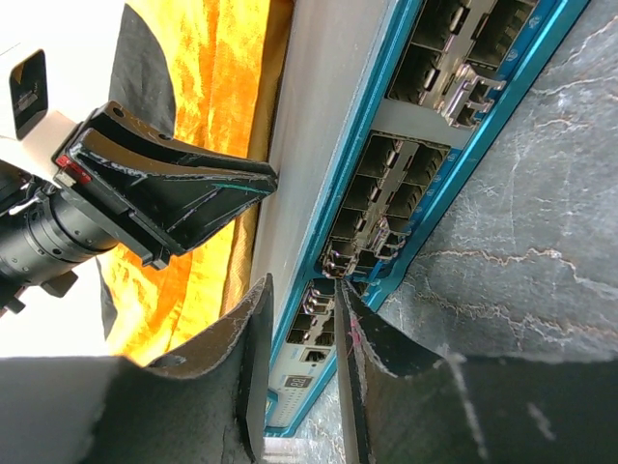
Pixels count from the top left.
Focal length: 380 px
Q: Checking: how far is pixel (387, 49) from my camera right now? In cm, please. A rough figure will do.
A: 9
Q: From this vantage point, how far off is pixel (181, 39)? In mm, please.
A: 329
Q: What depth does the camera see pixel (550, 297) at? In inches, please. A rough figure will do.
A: 3
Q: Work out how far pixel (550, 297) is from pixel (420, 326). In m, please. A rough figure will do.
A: 0.06
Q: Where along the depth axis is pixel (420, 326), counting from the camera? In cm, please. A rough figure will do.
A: 13
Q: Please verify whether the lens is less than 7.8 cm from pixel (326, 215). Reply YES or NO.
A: NO
